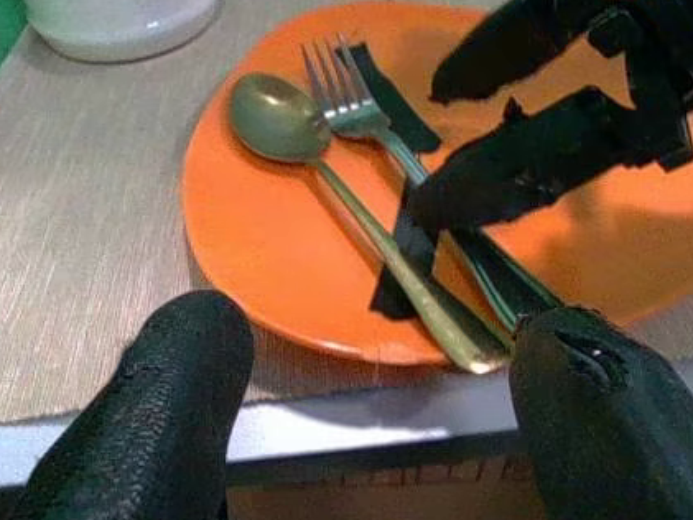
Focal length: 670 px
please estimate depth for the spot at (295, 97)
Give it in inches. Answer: 11.0 in
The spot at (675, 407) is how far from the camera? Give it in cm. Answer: 6.9 cm
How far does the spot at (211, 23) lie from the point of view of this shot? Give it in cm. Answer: 37.1 cm
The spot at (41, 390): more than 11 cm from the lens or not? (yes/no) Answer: yes
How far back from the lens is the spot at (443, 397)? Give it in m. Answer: 0.204 m
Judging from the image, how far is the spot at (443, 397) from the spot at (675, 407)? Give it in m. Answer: 0.137 m
